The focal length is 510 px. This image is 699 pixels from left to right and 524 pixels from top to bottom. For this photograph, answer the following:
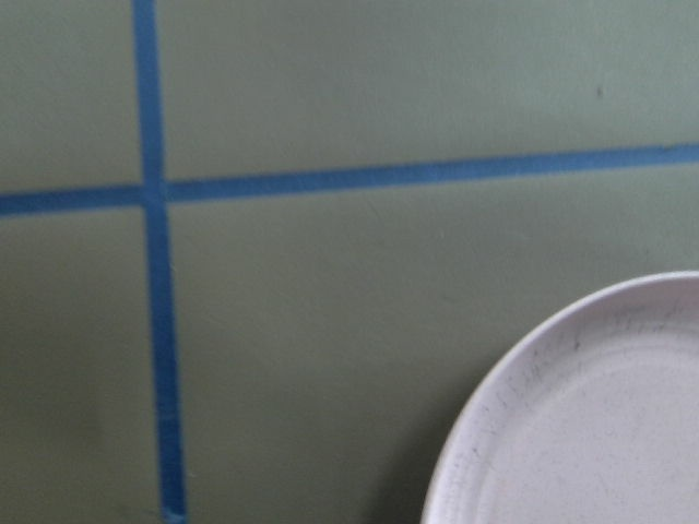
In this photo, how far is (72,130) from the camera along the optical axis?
8.43 inches

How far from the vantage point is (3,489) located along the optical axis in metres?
0.198

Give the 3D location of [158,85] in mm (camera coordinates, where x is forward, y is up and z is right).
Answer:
(220, 78, -83)

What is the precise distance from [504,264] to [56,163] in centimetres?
19.7

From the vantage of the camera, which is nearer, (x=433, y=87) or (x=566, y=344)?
(x=566, y=344)

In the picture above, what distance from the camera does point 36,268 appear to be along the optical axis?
0.207 meters

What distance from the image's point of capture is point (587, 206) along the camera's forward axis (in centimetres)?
23.6

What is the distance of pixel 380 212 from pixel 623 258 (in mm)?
115

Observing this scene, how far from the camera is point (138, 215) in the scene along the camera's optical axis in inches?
8.40

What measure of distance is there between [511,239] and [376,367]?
0.084m

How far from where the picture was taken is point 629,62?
244 mm

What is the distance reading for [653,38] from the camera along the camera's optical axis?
0.811 ft

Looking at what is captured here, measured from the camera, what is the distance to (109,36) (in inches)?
8.63

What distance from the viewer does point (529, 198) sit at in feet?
0.764

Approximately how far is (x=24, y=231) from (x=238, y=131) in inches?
3.82

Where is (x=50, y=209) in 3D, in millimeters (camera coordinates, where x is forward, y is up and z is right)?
(210, 23, -124)

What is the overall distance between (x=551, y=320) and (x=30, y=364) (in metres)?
0.210

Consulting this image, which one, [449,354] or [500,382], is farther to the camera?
[449,354]

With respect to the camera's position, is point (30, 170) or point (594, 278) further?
point (594, 278)

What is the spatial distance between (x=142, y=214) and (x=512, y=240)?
162 millimetres

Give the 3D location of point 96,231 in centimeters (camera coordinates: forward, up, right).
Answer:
(21.1, 1.4, -10.5)
